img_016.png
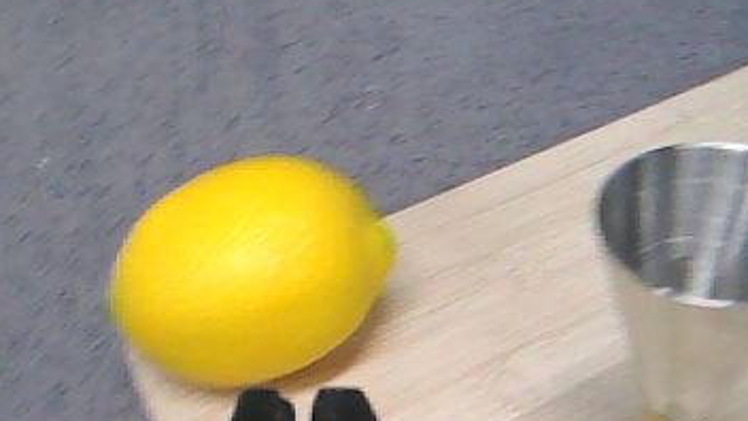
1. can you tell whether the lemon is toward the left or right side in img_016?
Left
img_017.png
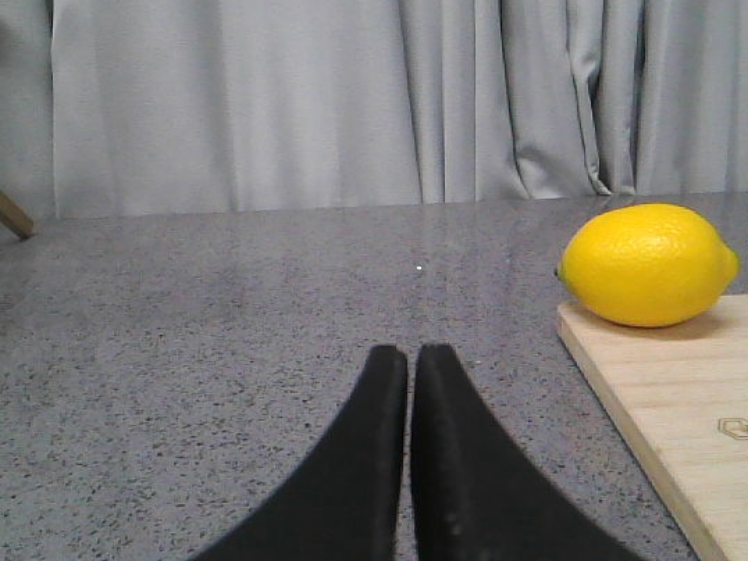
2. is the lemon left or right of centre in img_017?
Right
